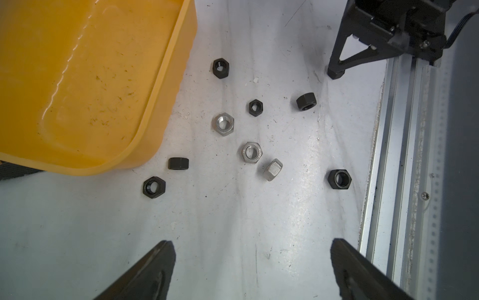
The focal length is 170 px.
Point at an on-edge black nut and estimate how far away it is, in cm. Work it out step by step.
Pixel: (306, 101)
Endpoints: (297, 104), (315, 98)
Size in pixels = sqrt((315 - 297)**2 + (104 - 98)**2) = 19 px
Real size ~ 2.3 cm
Depth = focal length * real size / size in pixels = 170 * 2.3 / 19 = 20.6 cm
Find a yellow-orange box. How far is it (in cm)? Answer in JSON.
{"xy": [90, 78], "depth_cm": 20.5}
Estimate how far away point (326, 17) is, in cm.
26.1
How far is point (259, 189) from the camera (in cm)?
21.1
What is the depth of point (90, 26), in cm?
21.4
